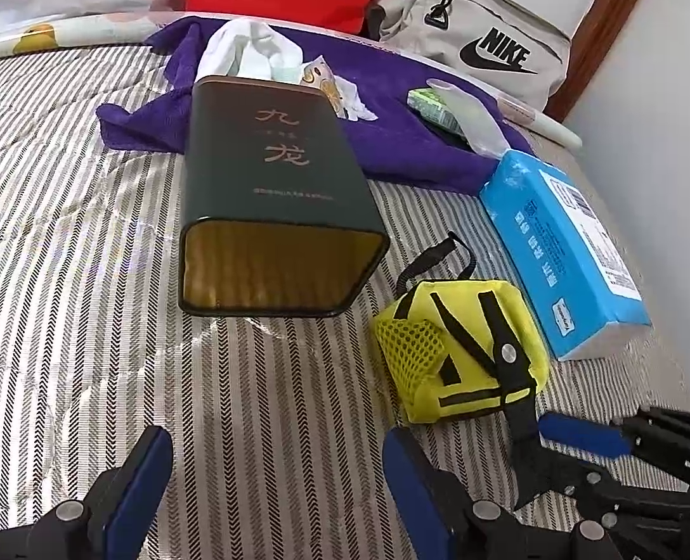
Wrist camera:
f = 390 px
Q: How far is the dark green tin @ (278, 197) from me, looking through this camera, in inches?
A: About 5.5 inches.
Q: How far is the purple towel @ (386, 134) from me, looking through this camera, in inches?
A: About 10.1 inches.
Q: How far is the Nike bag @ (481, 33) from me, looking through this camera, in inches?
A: About 17.5 inches.
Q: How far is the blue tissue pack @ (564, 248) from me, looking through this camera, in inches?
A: About 9.2 inches.
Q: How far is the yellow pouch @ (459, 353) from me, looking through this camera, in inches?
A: About 7.6 inches.
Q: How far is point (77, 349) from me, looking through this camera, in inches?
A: About 5.4 inches.
